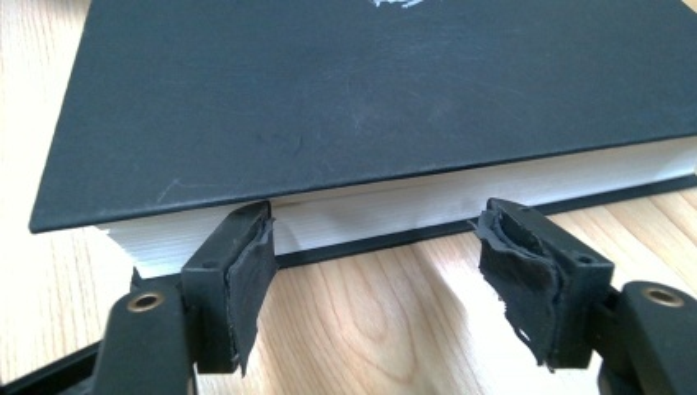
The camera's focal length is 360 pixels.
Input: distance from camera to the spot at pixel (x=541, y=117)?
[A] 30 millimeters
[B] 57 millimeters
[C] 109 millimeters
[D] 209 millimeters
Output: C
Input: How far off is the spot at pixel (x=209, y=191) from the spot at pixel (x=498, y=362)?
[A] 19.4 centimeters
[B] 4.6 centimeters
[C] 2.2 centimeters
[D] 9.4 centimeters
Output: D
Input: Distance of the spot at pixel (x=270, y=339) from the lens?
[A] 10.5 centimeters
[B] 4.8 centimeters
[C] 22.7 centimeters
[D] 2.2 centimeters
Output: A
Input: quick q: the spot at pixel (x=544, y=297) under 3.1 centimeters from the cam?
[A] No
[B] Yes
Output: A
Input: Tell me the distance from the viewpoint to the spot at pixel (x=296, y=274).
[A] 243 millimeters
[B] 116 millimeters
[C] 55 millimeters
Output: B
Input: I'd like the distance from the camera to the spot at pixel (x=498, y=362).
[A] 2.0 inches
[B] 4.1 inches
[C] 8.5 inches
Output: B
